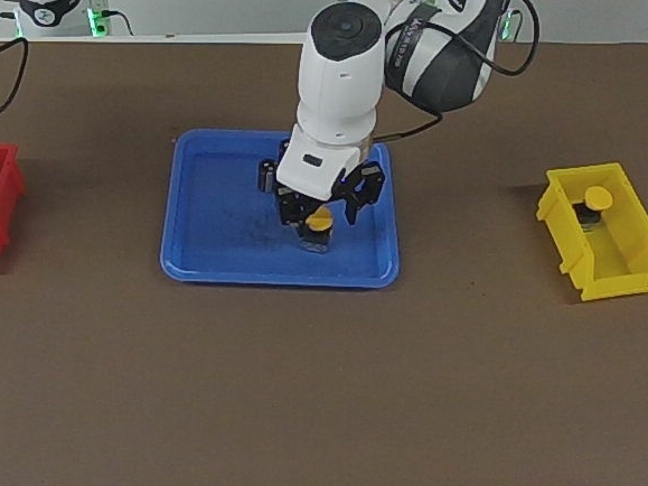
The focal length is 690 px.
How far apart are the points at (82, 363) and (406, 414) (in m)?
0.42
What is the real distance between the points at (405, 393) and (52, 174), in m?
0.61
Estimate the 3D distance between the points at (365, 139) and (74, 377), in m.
0.48
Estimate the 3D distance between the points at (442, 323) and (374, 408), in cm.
15.6
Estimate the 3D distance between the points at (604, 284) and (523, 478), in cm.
28.4
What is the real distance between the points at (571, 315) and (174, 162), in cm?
61.1
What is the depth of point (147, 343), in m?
0.92
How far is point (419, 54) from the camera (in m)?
0.71
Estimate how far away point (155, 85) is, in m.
1.18
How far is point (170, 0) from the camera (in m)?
1.94
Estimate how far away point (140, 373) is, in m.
0.89
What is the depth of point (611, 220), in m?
1.01
